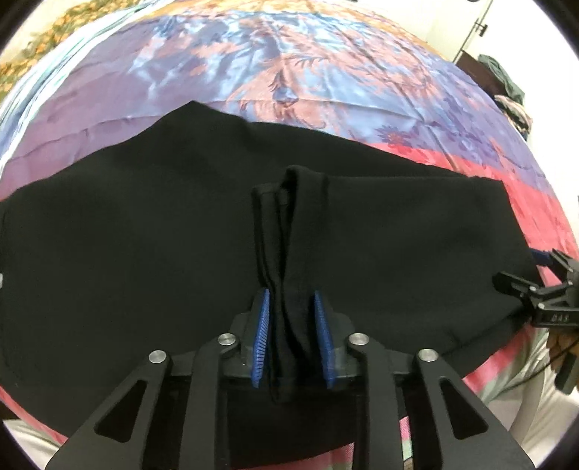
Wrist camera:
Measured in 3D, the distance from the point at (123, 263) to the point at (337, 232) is 13 centimetres.
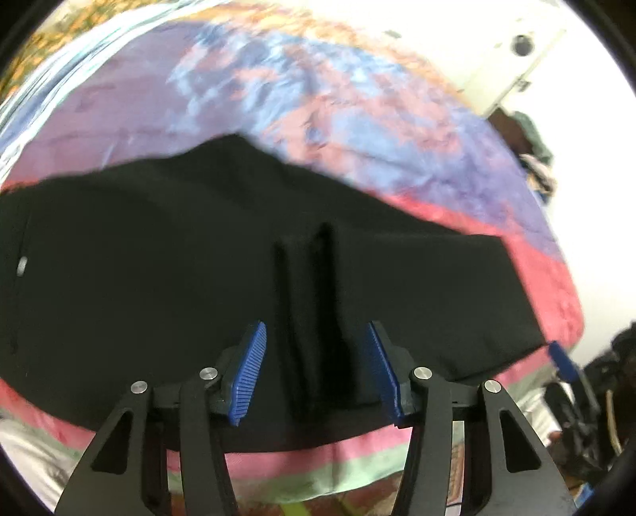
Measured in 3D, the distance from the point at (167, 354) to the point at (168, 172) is 15 centimetres.
